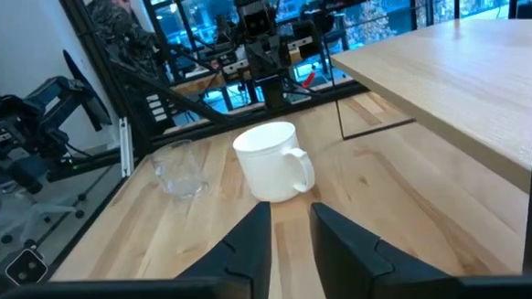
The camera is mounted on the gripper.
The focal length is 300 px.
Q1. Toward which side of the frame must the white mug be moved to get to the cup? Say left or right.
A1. Left

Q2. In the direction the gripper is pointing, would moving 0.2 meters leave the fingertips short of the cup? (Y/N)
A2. Y

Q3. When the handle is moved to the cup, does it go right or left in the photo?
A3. Left

